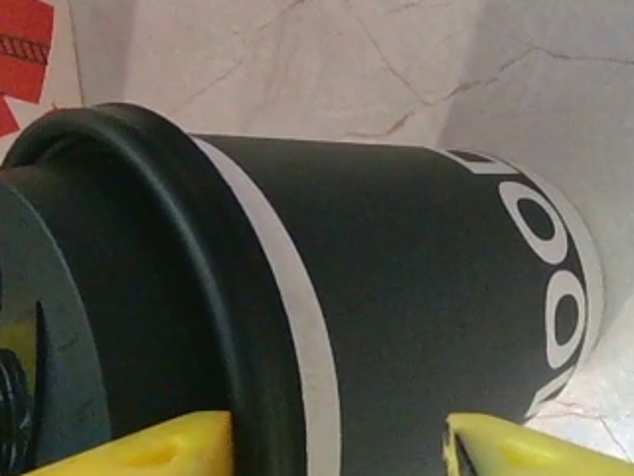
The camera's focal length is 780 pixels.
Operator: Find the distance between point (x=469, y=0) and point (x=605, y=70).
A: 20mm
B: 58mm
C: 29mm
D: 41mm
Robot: D
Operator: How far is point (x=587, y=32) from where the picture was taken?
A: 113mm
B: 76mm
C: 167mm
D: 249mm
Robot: C
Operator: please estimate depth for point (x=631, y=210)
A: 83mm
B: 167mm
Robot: B
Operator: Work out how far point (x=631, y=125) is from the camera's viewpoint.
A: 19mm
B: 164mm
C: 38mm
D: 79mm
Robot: B
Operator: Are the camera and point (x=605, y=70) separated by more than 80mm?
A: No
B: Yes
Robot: B
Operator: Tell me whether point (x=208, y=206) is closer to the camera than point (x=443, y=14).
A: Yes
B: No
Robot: A
